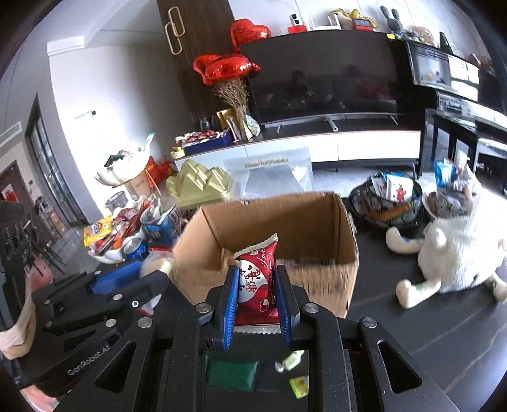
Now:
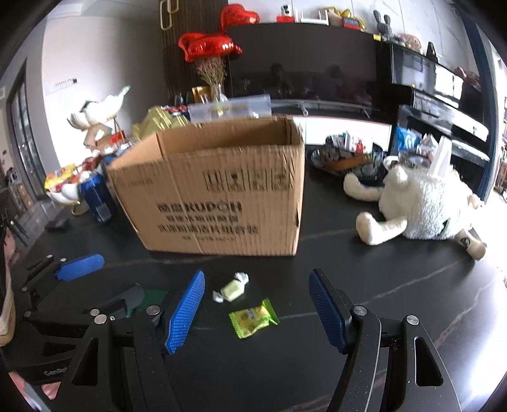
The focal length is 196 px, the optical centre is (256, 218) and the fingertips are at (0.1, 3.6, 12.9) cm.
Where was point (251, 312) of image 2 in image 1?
[307, 379]
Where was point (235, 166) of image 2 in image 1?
[297, 282]
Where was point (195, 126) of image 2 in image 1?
[242, 203]
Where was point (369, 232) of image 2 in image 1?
[407, 299]
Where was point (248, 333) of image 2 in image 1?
[304, 394]
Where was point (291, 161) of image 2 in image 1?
[346, 276]
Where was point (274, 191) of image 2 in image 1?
[329, 294]
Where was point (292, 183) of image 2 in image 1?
[345, 288]
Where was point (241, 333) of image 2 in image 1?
[299, 394]
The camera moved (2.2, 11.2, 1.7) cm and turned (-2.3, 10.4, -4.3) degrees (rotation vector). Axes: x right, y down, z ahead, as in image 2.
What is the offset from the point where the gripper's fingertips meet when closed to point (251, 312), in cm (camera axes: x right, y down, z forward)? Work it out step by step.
In image 1: (307, 379)
Lens distortion: too large to triangulate
Estimated depth ≈ 19.1 cm
Right of the camera ≈ -0.6 cm
Down from the camera ≈ 10.0 cm
Offset = (right, down, depth) − fingertips = (-0.6, 10.0, 19.1) − (0.1, 3.6, 12.9) = (-0.7, 6.4, 6.2) cm
Is that point where the fingertips would close? no
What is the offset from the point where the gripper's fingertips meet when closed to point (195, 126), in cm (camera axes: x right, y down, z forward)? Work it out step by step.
In image 1: (242, 203)
Lens distortion: too large to triangulate
Estimated depth ≈ 28.9 cm
Right of the camera ≈ -10.2 cm
Down from the camera ≈ -15.4 cm
Offset = (right, down, depth) − fingertips = (-10.2, -15.4, 28.9) − (0.1, 3.6, 12.9) = (-10.3, -19.0, 16.0) cm
Is that point where the fingertips would close? no
